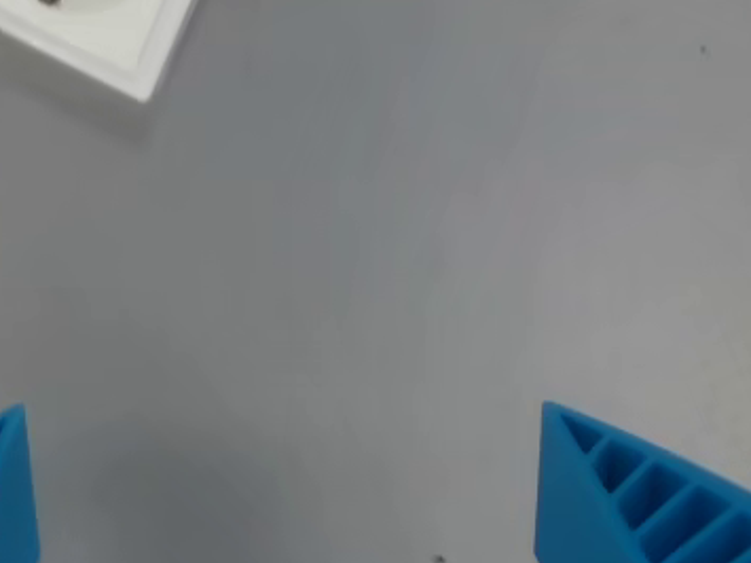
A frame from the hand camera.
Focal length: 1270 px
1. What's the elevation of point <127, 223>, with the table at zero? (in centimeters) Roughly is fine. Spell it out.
Zero centimetres
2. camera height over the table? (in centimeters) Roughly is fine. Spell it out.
Thirty-six centimetres
